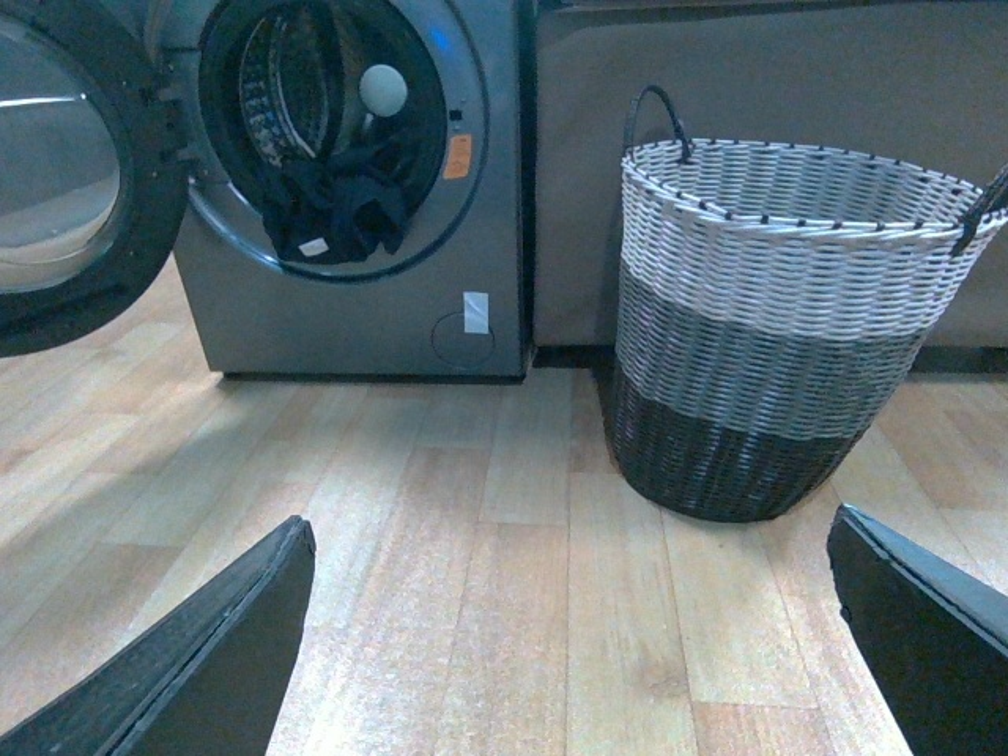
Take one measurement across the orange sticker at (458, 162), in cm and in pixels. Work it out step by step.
True span: about 6.2 cm
Edges: (458, 136), (458, 178)
Apparent span = 178 - 136 = 42 px
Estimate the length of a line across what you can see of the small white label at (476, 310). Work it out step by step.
True span: about 7.6 cm
Edges: (476, 292), (476, 333)
Apparent span = 333 - 292 = 41 px
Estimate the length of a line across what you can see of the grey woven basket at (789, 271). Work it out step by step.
True span: about 55.8 cm
Edges: (736, 520), (822, 147)
Apparent span = sqrt((822 - 736)^2 + (520 - 147)^2) = 383 px
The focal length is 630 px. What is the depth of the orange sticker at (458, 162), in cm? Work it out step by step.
Depth = focal length * true span / apparent span = 630 * 6.2 / 42 = 93.0 cm
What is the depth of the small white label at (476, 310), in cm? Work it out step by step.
Depth = focal length * true span / apparent span = 630 * 7.6 / 41 = 116.8 cm
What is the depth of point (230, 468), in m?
1.011
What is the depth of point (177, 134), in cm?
92.8
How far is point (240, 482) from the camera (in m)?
0.980
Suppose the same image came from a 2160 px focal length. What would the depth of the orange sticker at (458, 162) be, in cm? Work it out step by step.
Depth = focal length * true span / apparent span = 2160 * 6.2 / 42 = 318.9 cm
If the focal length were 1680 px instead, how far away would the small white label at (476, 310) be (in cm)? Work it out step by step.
Depth = focal length * true span / apparent span = 1680 * 7.6 / 41 = 311.4 cm
